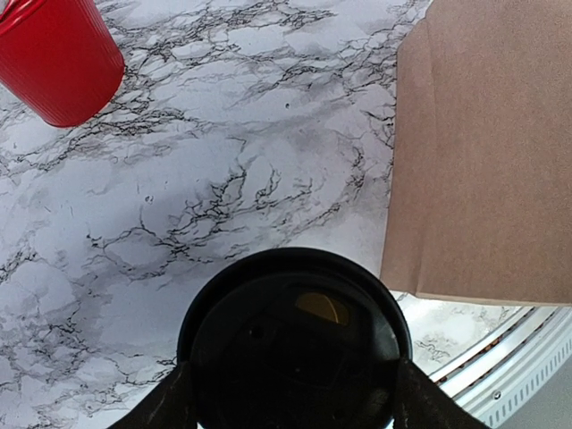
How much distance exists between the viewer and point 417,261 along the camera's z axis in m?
0.190

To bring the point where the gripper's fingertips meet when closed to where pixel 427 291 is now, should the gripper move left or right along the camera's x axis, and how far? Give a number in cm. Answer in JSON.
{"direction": "right", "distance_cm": 8.3}

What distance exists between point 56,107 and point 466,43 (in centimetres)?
32.4

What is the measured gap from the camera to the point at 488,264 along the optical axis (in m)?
0.122

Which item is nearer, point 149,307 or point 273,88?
point 149,307

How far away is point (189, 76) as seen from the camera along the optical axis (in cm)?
25.1

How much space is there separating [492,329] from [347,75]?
298 mm

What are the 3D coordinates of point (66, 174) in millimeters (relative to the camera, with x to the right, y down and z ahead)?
(-205, -42, 221)

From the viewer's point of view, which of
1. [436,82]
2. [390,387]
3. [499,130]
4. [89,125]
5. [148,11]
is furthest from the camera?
[148,11]

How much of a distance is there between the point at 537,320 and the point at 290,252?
355 mm

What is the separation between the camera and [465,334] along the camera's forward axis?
0.246 meters

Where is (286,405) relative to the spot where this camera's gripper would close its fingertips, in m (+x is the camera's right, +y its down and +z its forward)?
(-0.003, 0.006, -0.009)

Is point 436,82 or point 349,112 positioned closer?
point 436,82

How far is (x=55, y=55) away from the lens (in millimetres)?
149

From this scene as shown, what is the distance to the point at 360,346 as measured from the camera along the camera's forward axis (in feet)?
0.290

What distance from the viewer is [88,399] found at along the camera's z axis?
19.2cm

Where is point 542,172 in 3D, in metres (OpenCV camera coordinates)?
(0.107, -0.020, 0.096)

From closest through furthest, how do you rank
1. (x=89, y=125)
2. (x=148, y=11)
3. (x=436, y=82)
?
(x=436, y=82), (x=89, y=125), (x=148, y=11)

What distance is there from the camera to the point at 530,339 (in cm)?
25.9

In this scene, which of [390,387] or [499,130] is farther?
[499,130]

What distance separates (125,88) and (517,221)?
0.317m

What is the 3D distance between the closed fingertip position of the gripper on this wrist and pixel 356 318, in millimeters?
30

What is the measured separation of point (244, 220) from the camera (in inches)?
9.31

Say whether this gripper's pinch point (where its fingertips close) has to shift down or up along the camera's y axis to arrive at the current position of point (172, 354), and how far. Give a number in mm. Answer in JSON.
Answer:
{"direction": "down", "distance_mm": 53}

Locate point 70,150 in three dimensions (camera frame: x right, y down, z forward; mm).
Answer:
(-206, -65, 224)

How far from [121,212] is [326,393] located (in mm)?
215

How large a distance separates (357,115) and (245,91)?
0.345ft
